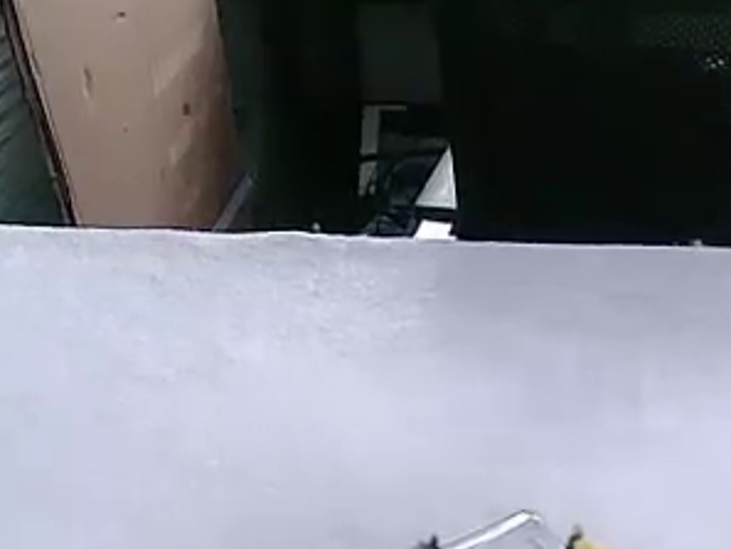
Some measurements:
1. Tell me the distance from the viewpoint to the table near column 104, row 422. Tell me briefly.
Roughly 375 mm from the viewpoint.
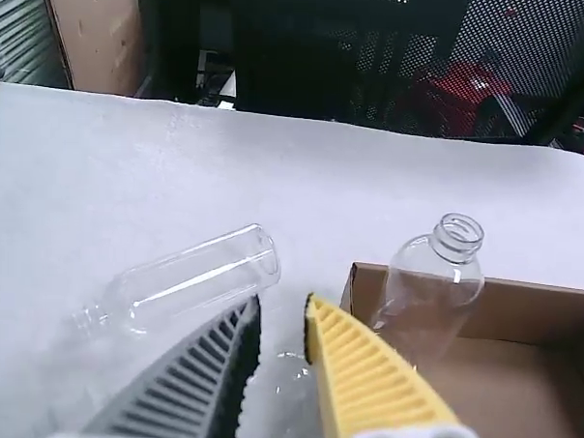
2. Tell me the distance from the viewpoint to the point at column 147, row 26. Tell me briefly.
Roughly 1225 mm from the viewpoint.
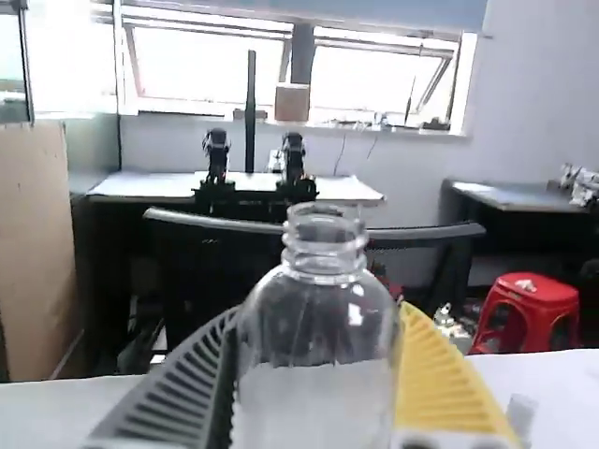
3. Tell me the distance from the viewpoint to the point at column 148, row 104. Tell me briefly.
Roughly 2491 mm from the viewpoint.
